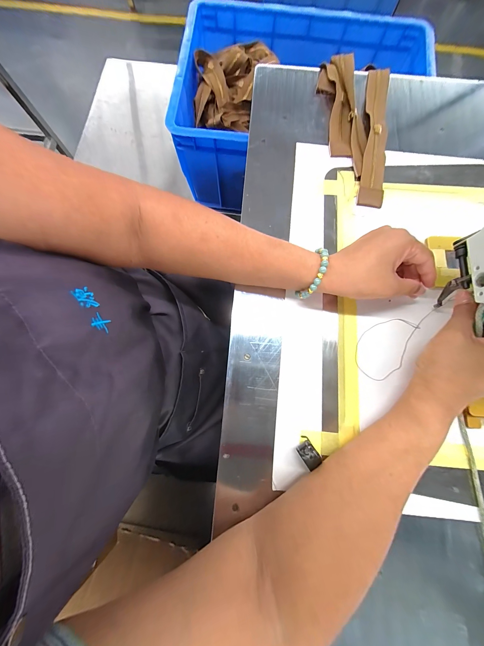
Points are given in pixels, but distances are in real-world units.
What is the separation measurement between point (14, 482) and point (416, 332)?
1.194 ft

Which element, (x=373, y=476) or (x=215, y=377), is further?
(x=215, y=377)

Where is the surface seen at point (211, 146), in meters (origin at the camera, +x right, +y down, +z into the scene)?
(-0.059, -0.343, 0.434)

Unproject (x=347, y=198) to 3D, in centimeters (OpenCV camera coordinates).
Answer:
(14.7, -17.4, 31.3)

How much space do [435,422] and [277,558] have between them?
0.588 ft

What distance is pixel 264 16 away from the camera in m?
0.493

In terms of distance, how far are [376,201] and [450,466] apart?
1.093ft

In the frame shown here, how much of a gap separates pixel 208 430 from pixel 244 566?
225 millimetres

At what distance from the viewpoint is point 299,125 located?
0.338 m

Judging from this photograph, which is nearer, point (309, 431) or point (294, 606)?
point (294, 606)

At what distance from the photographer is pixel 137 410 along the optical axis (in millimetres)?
184

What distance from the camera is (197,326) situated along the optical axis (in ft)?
1.161

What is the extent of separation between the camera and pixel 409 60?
51.8cm

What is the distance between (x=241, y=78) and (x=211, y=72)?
0.216 feet

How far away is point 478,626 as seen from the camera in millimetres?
221

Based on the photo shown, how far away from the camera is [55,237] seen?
0.559 feet

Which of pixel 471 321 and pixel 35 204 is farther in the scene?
pixel 471 321

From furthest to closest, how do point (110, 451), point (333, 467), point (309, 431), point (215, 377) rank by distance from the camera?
1. point (215, 377)
2. point (309, 431)
3. point (333, 467)
4. point (110, 451)

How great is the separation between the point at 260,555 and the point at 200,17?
0.930 metres

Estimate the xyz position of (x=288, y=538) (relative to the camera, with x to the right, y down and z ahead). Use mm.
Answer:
(38, 176, 183)

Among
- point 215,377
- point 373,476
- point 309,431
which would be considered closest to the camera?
point 373,476

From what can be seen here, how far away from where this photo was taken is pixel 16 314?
13.0 centimetres

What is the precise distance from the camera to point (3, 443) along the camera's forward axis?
95 millimetres
